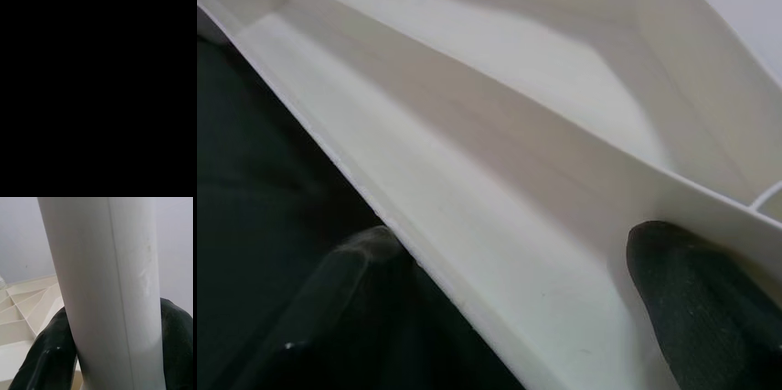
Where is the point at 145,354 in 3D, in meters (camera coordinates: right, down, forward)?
(0.018, 0.023, 0.060)

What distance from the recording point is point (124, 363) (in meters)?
0.06

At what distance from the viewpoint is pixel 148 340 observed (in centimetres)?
6.0

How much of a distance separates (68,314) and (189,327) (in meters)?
0.05

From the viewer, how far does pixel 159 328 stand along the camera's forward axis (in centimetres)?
6.5

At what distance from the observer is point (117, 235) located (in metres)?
0.05

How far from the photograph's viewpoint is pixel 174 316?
0.07 metres

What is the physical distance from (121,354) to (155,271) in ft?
0.11

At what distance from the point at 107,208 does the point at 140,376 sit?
6.1cm

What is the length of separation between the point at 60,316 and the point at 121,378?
0.115 ft

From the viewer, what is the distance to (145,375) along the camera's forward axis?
6.2 centimetres

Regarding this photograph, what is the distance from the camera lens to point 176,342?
5.8cm

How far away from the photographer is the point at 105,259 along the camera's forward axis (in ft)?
0.17

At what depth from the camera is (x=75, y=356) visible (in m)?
0.07

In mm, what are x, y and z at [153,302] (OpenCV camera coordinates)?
(22, 3, 61)

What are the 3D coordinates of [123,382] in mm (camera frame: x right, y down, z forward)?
(11, 35, 64)
